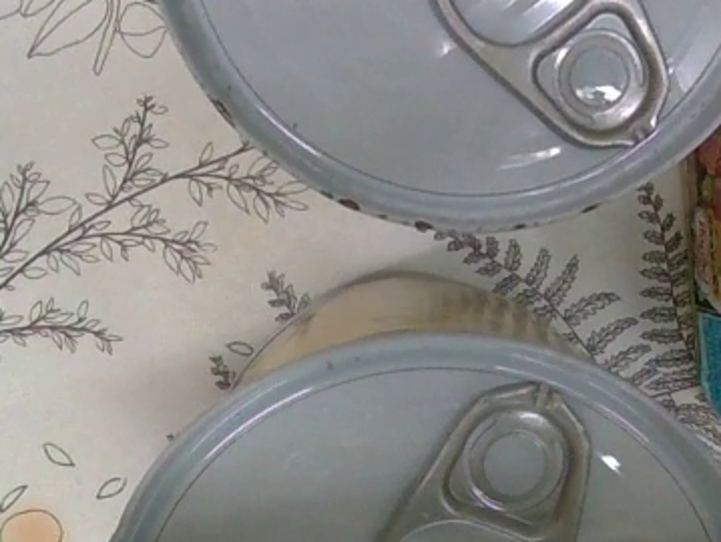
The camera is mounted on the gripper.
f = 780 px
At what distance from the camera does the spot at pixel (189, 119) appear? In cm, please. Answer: 15.2 cm, roughly.
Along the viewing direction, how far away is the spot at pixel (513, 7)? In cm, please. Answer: Maybe 8.9 cm.
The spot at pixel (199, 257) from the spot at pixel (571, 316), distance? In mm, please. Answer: It's about 73 mm.
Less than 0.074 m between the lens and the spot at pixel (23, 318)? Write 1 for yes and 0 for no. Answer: 0
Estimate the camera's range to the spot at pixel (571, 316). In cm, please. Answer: The depth is 15.1 cm.
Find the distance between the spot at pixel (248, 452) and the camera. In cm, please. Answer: Roughly 8.1 cm from the viewpoint.
